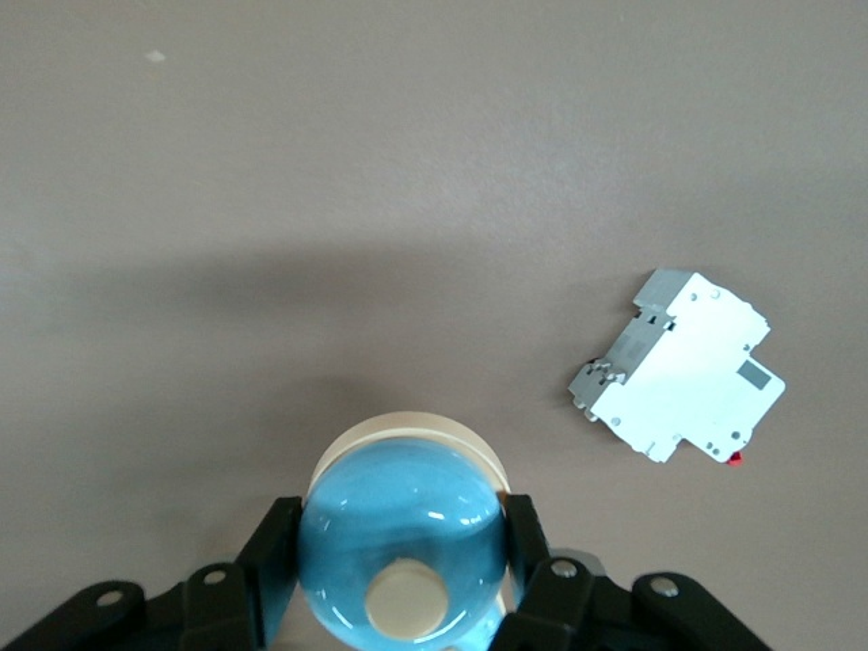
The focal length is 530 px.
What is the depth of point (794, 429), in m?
0.264
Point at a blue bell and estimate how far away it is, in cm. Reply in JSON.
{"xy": [403, 537], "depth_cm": 12.6}
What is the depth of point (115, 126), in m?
0.227
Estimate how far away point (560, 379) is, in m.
0.255
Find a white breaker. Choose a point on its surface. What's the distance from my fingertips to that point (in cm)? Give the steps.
Where the fingertips would meet: pixel (402, 518), depth ≈ 16.4 cm
White breaker: pixel (678, 366), depth ≈ 22.1 cm
Forward = object depth − fingertip depth = 22.1 − 16.4 = 5.7 cm
Right of the fingertips ≈ 11.3 cm
Down from the fingertips ≈ -4.3 cm
Total distance = √(forward² + right² + down²) = √(5.7² + 11.3² + (-4.3)²) = 13.4 cm
